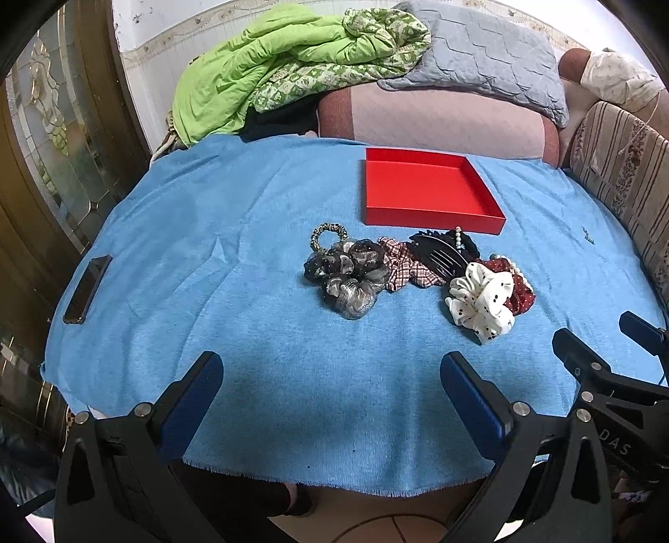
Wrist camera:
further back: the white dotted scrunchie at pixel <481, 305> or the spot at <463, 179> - The spot at <463, 179>
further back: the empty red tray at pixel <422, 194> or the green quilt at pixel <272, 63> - The green quilt
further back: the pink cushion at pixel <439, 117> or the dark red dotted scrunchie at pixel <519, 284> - The pink cushion
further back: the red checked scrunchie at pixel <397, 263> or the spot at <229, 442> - The red checked scrunchie at pixel <397, 263>
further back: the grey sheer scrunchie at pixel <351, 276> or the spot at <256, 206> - The spot at <256, 206>
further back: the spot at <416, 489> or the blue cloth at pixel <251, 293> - The blue cloth at pixel <251, 293>
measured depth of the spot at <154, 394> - 21.7 centimeters
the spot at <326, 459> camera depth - 19.0 centimeters
